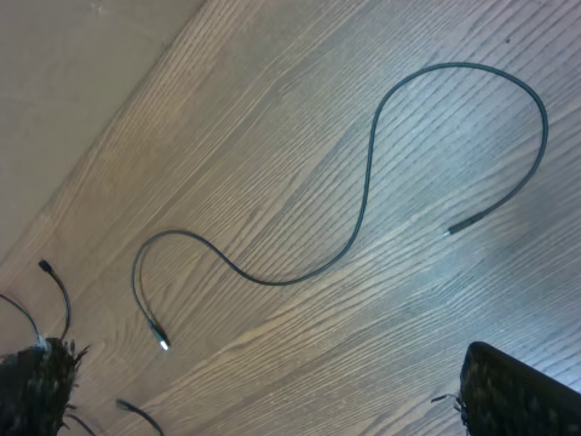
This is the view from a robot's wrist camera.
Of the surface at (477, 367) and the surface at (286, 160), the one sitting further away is the surface at (286, 160).
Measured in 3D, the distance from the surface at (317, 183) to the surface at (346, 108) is 90 mm.
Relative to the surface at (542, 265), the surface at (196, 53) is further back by 133 mm.
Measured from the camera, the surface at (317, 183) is 462 mm away.
